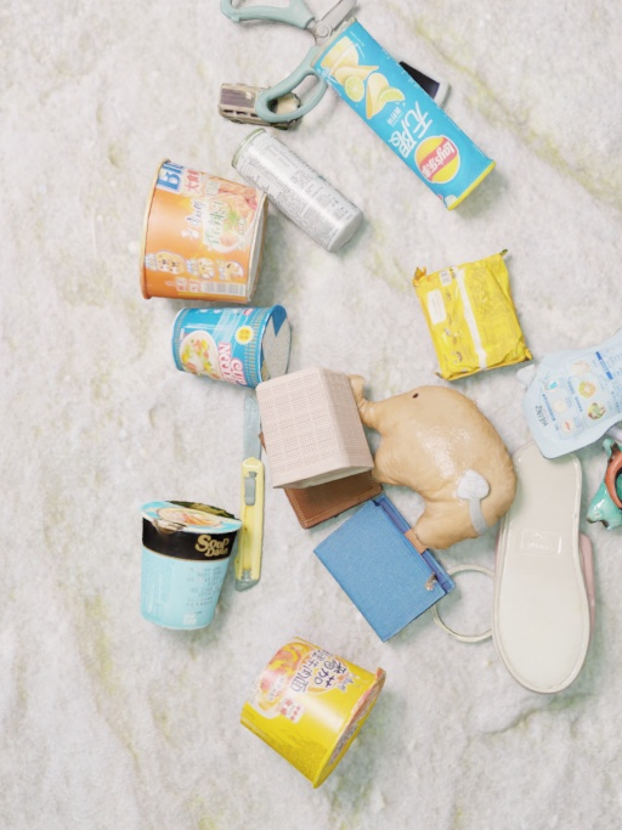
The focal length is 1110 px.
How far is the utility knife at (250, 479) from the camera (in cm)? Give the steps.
Opposite edges: (255, 395), (245, 589)
Physical size parallel to the image plane ≈ 21.7 cm
Size in the image = √((255 − 245)² + (589 − 395)²) = 194 px
Depth = focal length × physical size ÷ size in the image = 1110 × 21.7 ÷ 194 = 124.2 cm
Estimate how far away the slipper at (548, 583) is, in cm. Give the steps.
Opposite edges: (550, 460), (539, 693)
Physical size parallel to the image plane ≈ 25.3 cm
Size in the image = √((550 − 539)² + (693 − 460)²) = 233 px
Depth = focal length × physical size ÷ size in the image = 1110 × 25.3 ÷ 233 = 120.5 cm
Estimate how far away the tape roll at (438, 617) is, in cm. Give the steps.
Opposite edges: (465, 564), (465, 643)
Physical size parallel to the image plane ≈ 8.8 cm
Size in the image = 643 − 564 = 79 px
Depth = focal length × physical size ÷ size in the image = 1110 × 8.8 ÷ 79 = 123.6 cm
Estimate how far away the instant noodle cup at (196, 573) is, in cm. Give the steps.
Opposite edges: (190, 501), (190, 630)
Physical size parallel to the image plane ≈ 14.0 cm
Size in the image = 630 − 501 = 129 px
Depth = focal length × physical size ÷ size in the image = 1110 × 14.0 ÷ 129 = 120.5 cm
